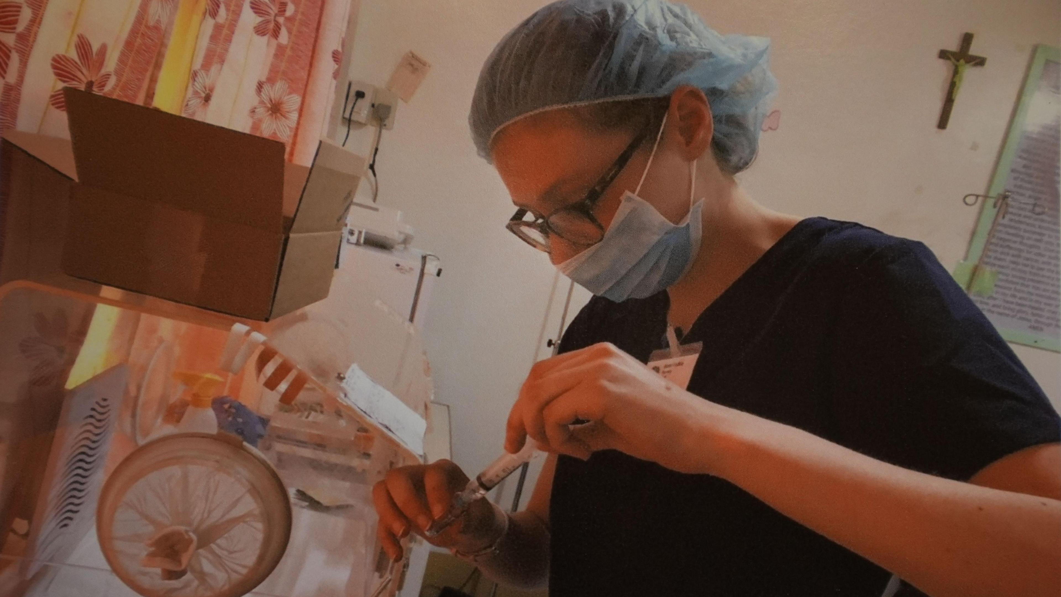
Query: How far into the scene is the syringe, counting from the camera, in inches? Format: JSON
Result: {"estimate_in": 20.6}
Query: From this vantage point, how far off is the blue surgical face mask, in inches? Format: JSON
Result: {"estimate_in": 22.5}
Query: What is the distance between the camera and the face mask ear loop near column 650, row 156, in inches? Format: JSON
Result: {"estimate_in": 21.7}
Query: Which sits closer to the camera, pixel column 786, row 372 or the eyeglasses, in this frame? Format: JSON
Result: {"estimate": "pixel column 786, row 372"}
Query: Could you work out the distance between the blue surgical face mask near column 639, row 246 and the syringe near column 483, row 486, in inches? Format: JSON
Result: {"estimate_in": 8.6}
Query: What is the depth value of pixel column 889, row 404, in inches? Format: JSON
Result: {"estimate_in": 16.7}
Query: The face mask ear loop near column 650, row 156 to the eyeglasses near column 573, row 214, how far, in inches? Format: JSON
Result: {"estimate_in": 2.9}
